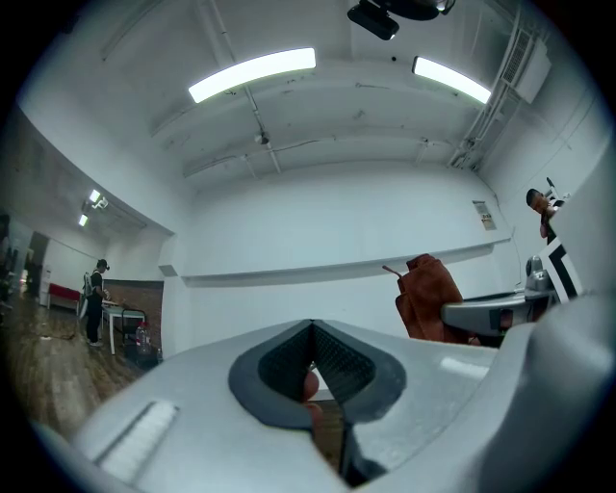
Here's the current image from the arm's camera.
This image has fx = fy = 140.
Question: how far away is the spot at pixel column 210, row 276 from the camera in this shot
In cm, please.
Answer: 172.6

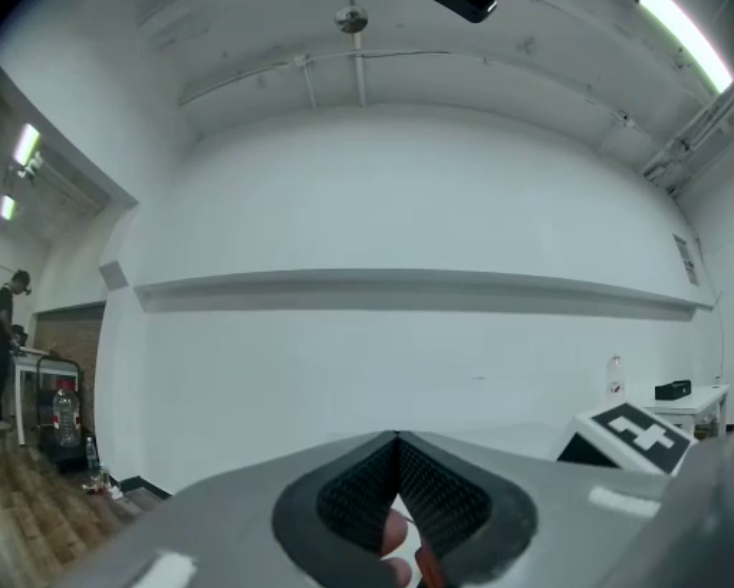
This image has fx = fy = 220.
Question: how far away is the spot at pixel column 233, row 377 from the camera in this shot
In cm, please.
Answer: 98.0

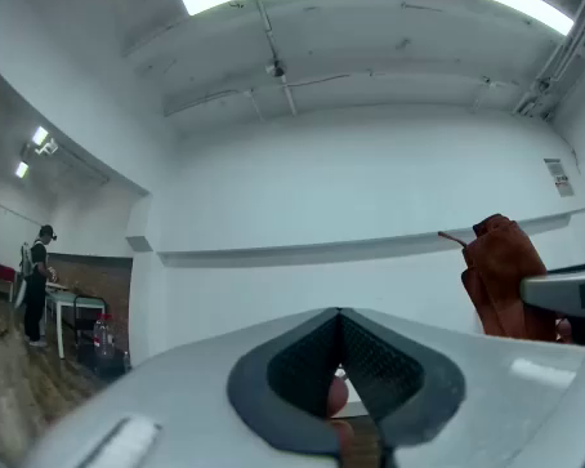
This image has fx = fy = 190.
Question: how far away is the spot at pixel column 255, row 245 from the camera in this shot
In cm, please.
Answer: 166.8

